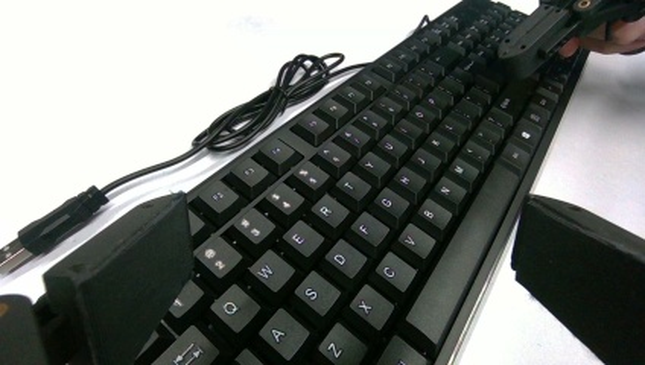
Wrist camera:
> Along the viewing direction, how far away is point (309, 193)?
around 15.7 cm
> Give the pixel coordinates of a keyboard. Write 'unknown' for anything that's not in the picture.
(365, 221)
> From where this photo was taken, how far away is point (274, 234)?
around 14.1 cm
